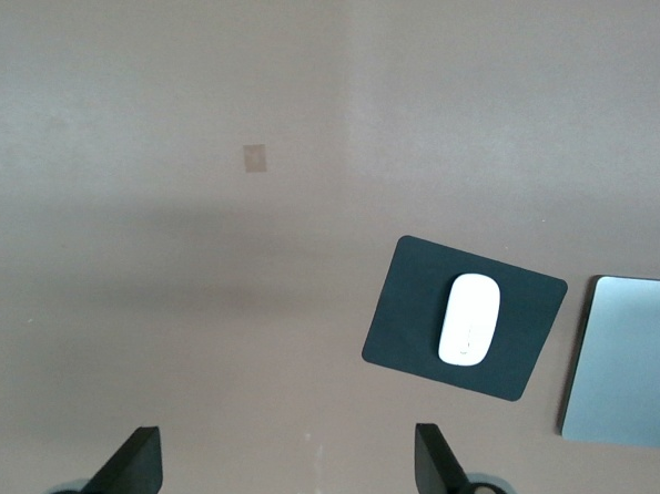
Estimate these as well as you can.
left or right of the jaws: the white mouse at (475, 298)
right
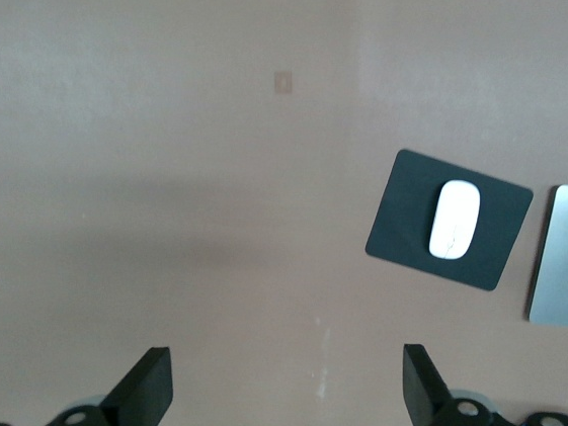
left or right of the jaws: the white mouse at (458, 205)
right
